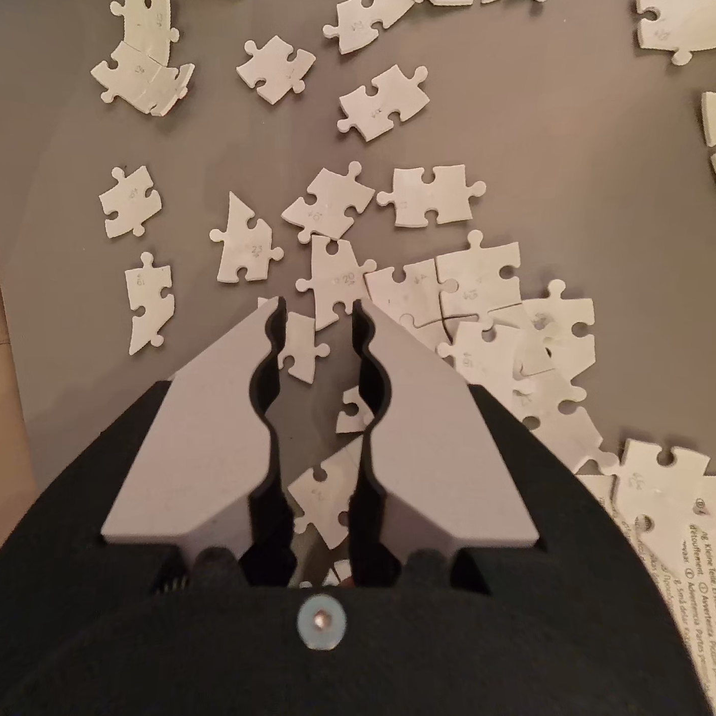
point column 490, row 95 distance from lens (centimeters): 16.9
camera range to point column 562, row 21 (centimeters): 16.8
Euclidean distance point column 490, row 95 to point column 418, row 112 (centimeters): 2.9
depth at point column 57, row 433 (centimeters): 18.2
point column 464, row 262 distance from viewpoint (centimeters): 16.3
point column 708, row 322 depth estimate (centimeters): 15.3
